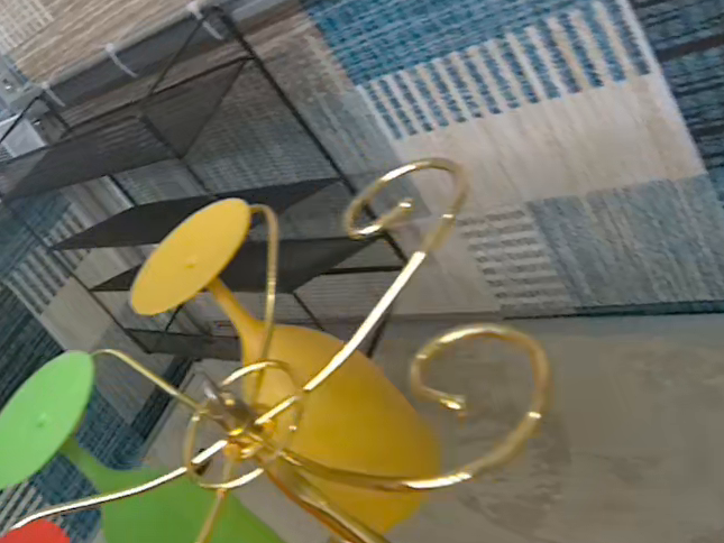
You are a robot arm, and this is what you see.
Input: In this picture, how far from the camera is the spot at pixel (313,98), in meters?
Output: About 0.715 m from the camera.
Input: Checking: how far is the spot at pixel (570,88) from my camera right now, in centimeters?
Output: It's roughly 62.0 cm from the lens.
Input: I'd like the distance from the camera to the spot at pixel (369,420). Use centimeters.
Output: The depth is 41.3 cm.
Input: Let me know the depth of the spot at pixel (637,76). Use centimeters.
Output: That's 59.5 cm.
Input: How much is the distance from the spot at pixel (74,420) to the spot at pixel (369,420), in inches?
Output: They're about 6.1 in apart.
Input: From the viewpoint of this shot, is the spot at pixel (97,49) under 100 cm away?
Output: Yes
